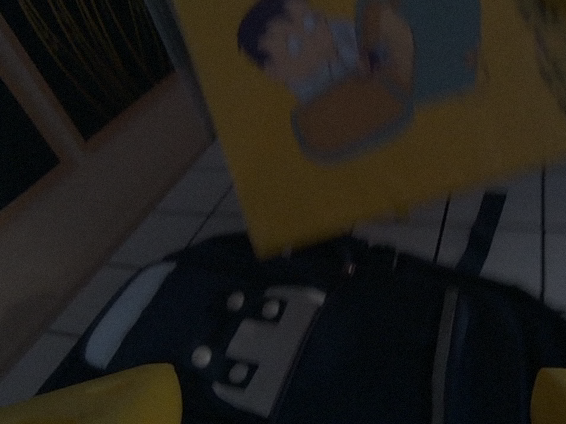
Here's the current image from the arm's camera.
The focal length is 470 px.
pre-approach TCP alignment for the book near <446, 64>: right: 4.0 centimetres, up: 4.3 centimetres
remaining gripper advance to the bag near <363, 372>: 17.4 centimetres
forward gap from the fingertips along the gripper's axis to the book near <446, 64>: 14.4 centimetres
